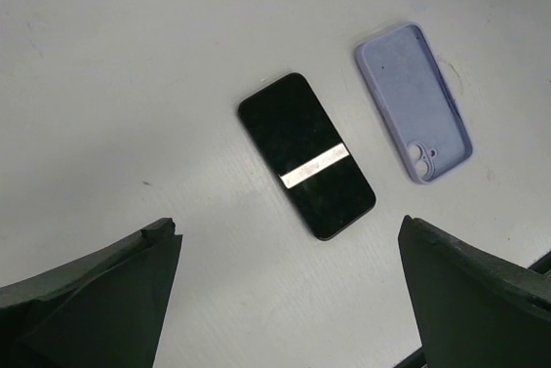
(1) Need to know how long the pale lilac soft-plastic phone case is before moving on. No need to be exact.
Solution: close to 15 cm
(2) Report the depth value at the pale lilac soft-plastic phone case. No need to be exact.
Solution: It's roughly 38 cm from the lens.
